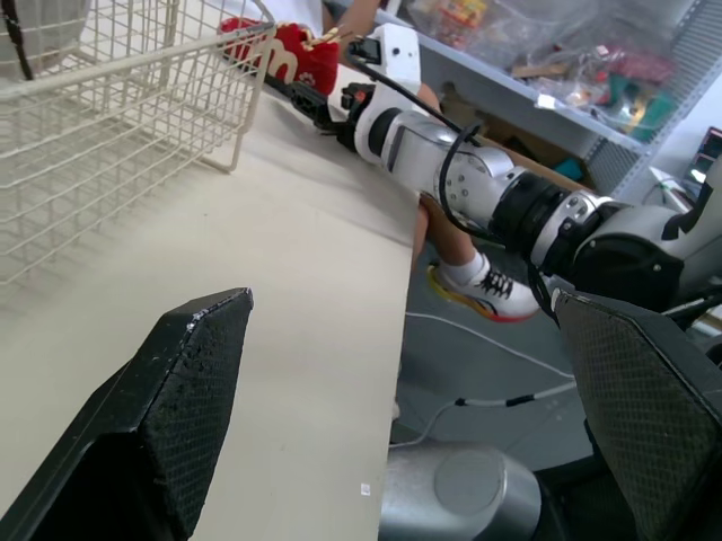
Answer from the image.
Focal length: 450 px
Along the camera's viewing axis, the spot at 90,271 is 22.3 centimetres out.
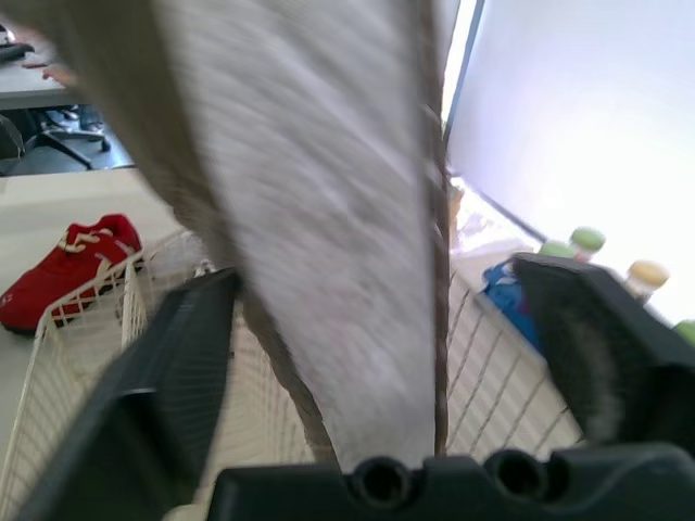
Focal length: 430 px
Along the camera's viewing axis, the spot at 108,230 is 48.1 centimetres out.
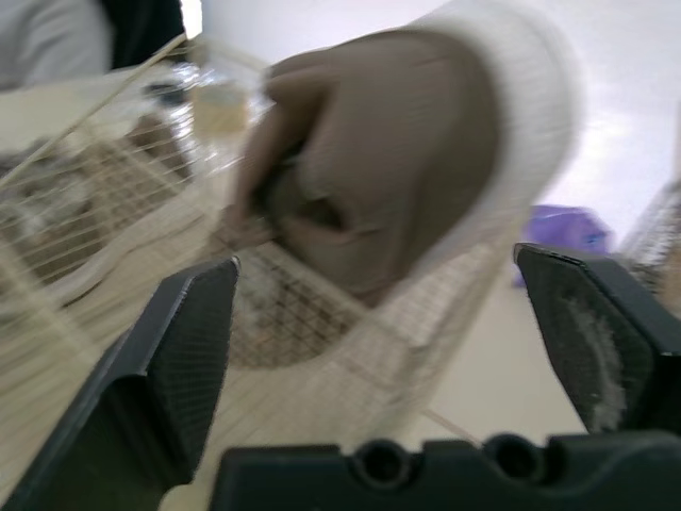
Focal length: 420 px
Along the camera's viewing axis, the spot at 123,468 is 6.0 centimetres out.
